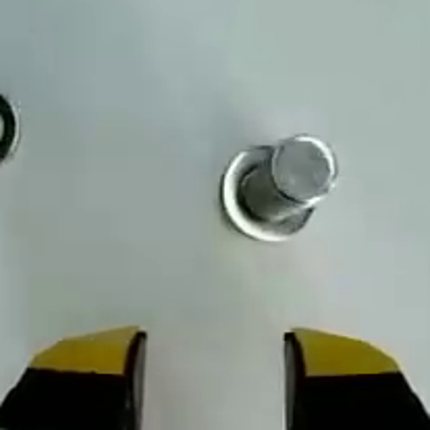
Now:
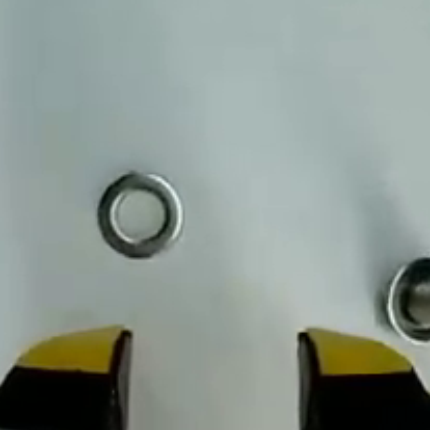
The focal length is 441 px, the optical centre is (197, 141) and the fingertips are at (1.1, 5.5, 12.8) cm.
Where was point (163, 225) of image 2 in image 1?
[1, 139]
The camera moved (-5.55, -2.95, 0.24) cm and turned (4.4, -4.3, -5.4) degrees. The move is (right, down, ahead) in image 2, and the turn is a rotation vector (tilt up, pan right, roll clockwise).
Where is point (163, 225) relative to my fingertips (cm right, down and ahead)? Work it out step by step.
In image 1: (1, 139)
Lens distortion: too large to triangulate
Depth by eye ≈ 18.3 cm
Right of the camera = (x - centre x) · depth / focal length = (163 - 197) · 18.3 / 441 = -1.4 cm
Down from the camera = (y - centre y) · depth / focal length = (225 - 141) · 18.3 / 441 = 3.5 cm
Offset = (right, down, depth) - fingertips = (-1.4, 3.5, 18.3) - (1.1, 5.5, 12.8) = (-2.5, -2.0, 5.5) cm
If I closed now, would that point be between the fingertips? no
